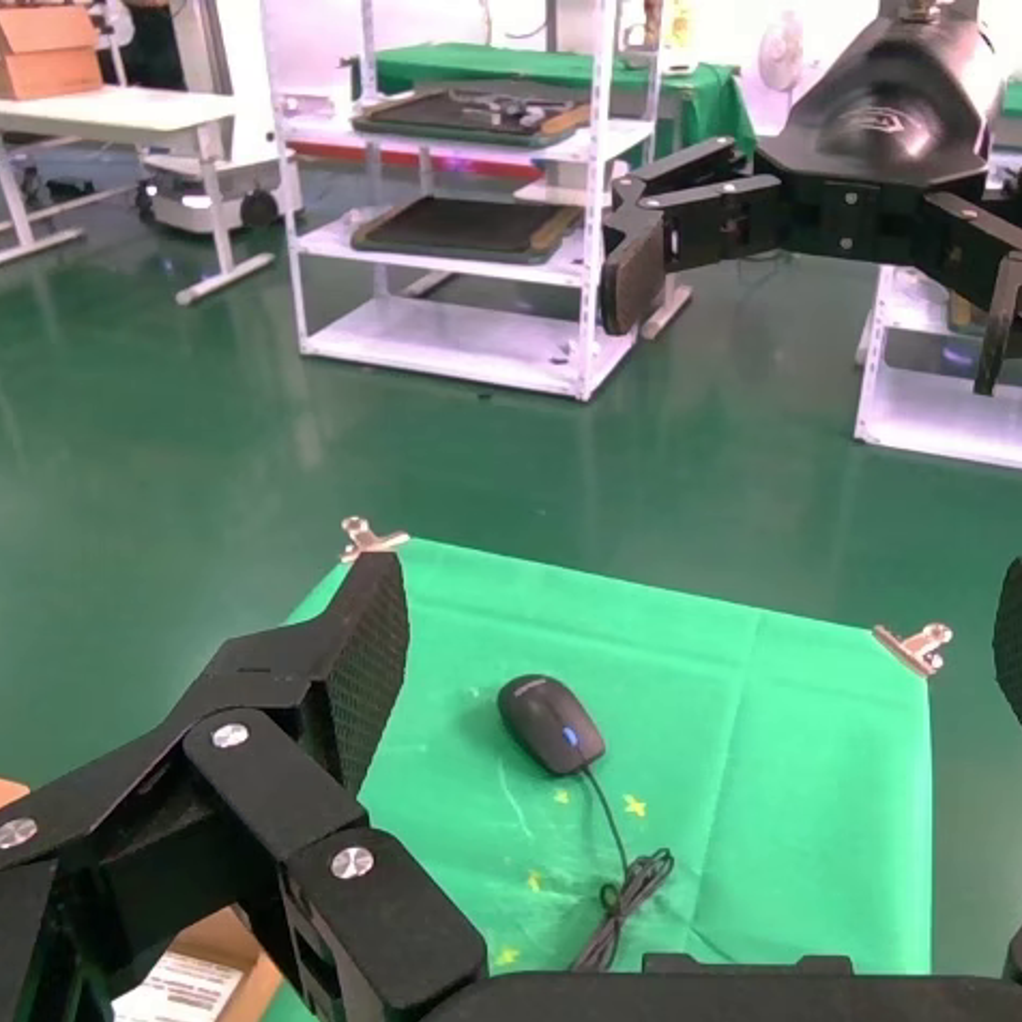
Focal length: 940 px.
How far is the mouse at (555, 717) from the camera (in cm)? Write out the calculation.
Real span ≈ 6.8 cm
Endpoints: (521, 746), (577, 700)
Span in pixels = sqrt((577 - 521)^2 + (746 - 700)^2) = 72 px
Depth = focal length * real span / span in pixels = 940 * 6.8 / 72 = 88.8 cm
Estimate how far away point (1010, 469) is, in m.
2.55
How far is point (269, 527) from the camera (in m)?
2.16
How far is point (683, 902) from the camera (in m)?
0.77
